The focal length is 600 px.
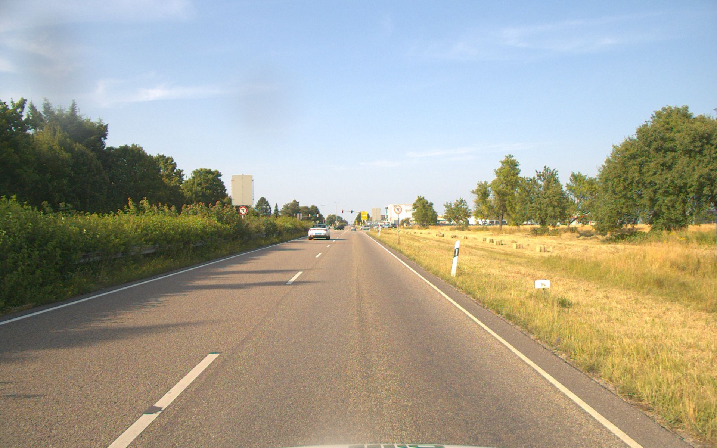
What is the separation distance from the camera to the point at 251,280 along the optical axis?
15.8m

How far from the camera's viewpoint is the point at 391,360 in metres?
6.81

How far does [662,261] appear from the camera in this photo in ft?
62.0

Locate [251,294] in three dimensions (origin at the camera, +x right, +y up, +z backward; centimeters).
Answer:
(-241, -150, -1290)

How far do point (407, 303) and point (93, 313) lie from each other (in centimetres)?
550

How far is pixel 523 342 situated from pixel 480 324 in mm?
1490

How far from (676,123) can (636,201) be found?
23.1ft

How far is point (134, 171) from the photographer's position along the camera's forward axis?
68668mm

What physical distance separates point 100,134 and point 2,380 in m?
68.6

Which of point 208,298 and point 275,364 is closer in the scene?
point 275,364

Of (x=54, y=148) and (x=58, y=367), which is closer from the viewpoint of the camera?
(x=58, y=367)

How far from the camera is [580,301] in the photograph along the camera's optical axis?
12627 millimetres

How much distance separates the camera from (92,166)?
55.6 m

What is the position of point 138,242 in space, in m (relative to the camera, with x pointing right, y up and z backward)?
(-6.58, -0.63, -17.54)

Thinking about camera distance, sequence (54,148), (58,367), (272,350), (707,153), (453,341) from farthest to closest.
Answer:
(54,148) → (707,153) → (453,341) → (272,350) → (58,367)

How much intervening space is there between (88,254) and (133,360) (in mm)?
9155

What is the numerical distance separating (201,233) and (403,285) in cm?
1264

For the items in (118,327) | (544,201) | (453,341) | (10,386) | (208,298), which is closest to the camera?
(10,386)

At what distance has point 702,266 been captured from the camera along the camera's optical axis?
16766mm

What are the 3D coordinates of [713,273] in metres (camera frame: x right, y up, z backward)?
(9.38, -1.36, -16.18)

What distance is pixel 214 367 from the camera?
6.36 metres

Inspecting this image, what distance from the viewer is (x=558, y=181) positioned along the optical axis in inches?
3148

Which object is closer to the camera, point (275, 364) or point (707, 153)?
point (275, 364)
